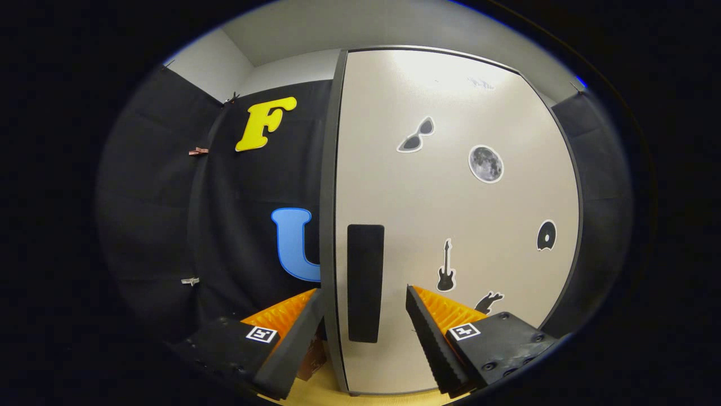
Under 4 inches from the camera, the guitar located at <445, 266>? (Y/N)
N.
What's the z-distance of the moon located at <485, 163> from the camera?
Approx. 6 inches.
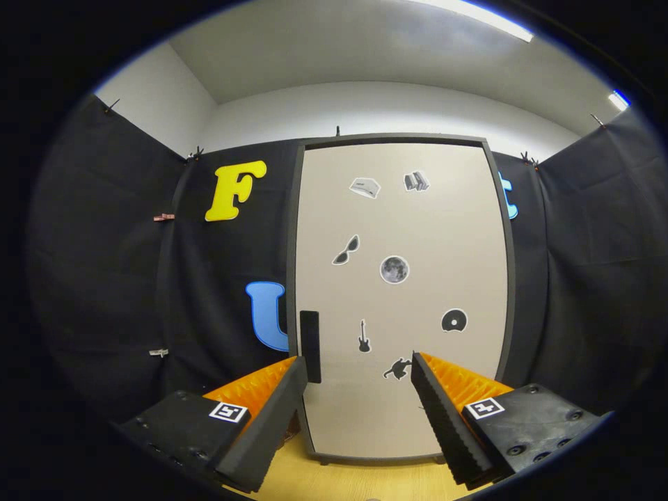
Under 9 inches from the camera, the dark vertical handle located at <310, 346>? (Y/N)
N.
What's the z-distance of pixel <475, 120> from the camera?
Approx. 40 inches.
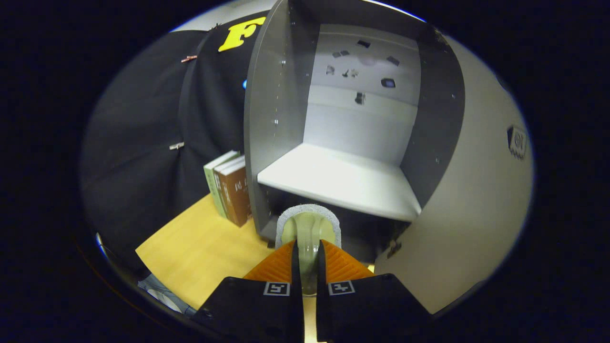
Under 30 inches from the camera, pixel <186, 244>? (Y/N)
Y.
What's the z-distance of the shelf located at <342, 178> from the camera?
Approx. 14 inches.
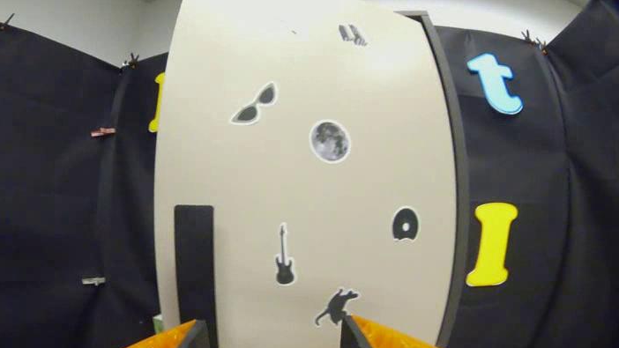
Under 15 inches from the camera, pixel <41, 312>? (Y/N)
N.
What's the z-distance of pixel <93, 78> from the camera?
Approx. 40 inches.
